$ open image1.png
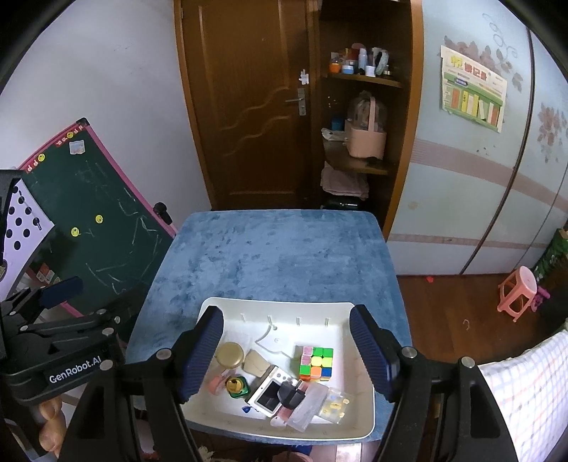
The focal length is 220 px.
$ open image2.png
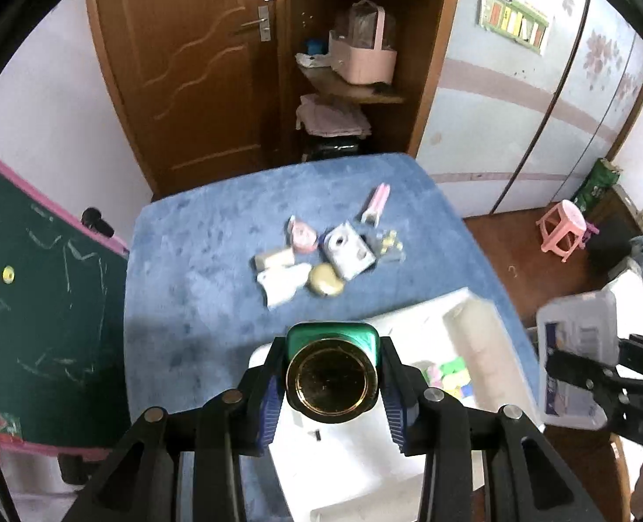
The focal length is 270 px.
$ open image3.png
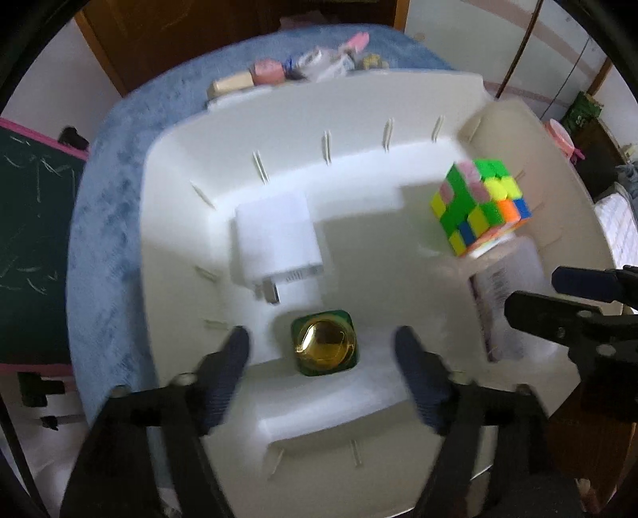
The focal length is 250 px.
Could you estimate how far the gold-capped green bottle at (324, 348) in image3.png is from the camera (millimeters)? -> Somewhere near 122 mm.
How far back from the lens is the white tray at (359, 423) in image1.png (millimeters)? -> Its depth is about 275 mm.
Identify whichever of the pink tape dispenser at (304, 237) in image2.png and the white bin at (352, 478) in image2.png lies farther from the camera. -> The pink tape dispenser is the more distant one.
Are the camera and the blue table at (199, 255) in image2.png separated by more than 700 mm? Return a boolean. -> False
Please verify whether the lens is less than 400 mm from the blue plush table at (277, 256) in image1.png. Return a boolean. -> False
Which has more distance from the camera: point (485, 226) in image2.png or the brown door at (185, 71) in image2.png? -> That's point (485, 226) in image2.png.
